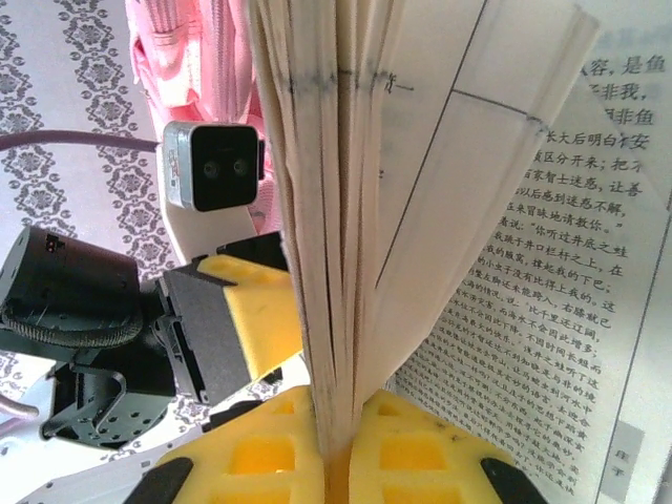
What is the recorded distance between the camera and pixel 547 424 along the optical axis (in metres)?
0.151

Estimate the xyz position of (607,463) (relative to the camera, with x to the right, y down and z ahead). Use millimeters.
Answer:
(85, 65, 128)

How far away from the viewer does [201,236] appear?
0.216 meters

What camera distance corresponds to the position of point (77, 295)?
21.8 centimetres

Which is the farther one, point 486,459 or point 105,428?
point 105,428

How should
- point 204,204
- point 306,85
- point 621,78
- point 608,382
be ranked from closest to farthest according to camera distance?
point 306,85, point 621,78, point 608,382, point 204,204

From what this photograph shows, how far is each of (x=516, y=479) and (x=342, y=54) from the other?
0.069 metres

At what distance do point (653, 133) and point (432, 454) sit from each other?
0.086m

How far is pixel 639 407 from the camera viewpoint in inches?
4.43

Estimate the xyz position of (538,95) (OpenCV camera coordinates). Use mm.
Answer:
(55, -44, 112)

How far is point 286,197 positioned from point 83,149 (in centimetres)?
74.1

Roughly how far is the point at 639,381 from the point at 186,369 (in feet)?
0.536

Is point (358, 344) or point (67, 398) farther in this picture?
point (67, 398)

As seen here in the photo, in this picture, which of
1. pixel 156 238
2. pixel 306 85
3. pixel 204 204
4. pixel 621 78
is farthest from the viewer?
pixel 156 238

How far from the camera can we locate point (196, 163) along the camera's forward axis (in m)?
0.198

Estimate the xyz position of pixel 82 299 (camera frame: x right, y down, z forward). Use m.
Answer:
(-0.136, 0.023, 0.220)

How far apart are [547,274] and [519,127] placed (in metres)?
0.048

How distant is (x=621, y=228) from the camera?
0.105 m

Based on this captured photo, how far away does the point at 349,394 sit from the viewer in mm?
73

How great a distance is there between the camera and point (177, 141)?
19.9 centimetres

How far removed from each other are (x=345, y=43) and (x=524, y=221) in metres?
0.097

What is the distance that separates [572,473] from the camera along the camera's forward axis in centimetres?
14.4

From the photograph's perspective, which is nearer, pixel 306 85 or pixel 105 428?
pixel 306 85
